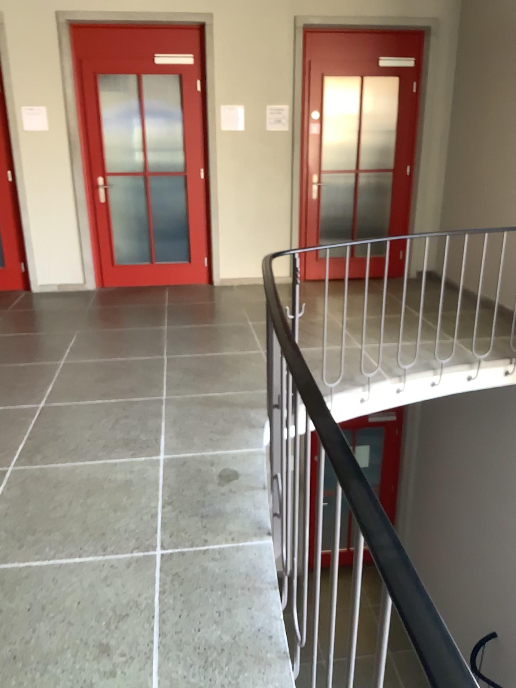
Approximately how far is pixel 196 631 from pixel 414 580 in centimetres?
128

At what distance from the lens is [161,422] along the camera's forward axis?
3.10 meters

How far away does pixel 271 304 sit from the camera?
2.38 m

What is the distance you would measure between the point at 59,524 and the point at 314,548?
1.40m

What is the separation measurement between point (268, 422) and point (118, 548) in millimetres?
837

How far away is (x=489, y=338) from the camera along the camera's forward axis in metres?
3.73

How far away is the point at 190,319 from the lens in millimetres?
4828

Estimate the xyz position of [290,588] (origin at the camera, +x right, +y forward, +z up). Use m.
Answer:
(0.09, 1.66, -0.71)

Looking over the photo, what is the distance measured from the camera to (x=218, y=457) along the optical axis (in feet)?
9.08

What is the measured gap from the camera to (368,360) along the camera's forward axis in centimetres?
397

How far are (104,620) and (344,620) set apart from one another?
3.58ft

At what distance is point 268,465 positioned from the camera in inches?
70.0

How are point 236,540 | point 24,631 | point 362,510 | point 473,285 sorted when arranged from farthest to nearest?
point 473,285 → point 236,540 → point 24,631 → point 362,510

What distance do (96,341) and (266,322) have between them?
91.9 inches

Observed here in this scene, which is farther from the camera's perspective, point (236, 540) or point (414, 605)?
point (236, 540)

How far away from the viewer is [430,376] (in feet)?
12.6

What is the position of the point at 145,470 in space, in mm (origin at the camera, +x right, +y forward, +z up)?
(-523, 2658, -589)

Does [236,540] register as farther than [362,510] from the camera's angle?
Yes

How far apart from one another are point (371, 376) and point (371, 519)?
295cm

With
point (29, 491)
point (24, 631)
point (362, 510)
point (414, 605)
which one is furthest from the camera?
point (29, 491)

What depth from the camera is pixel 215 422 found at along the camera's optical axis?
122 inches

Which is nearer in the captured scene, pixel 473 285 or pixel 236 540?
pixel 236 540

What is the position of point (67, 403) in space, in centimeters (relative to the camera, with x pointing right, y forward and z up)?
(-110, 333, -35)
